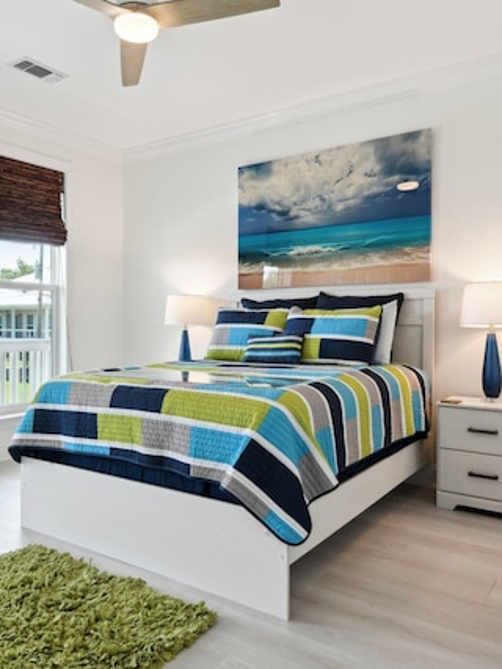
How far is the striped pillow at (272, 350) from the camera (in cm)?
343.0
